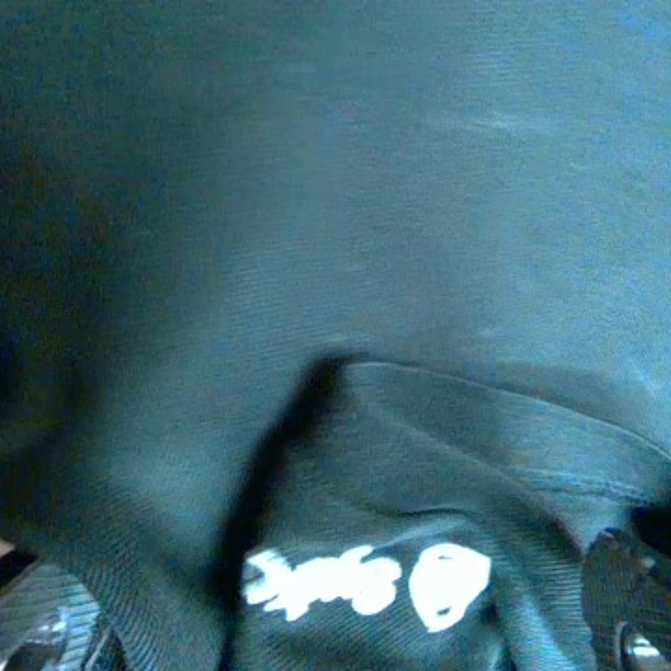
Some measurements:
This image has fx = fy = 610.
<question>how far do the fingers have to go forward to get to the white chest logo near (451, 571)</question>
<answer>0.012m</answer>
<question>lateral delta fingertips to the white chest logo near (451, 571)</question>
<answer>right 0.020m</answer>
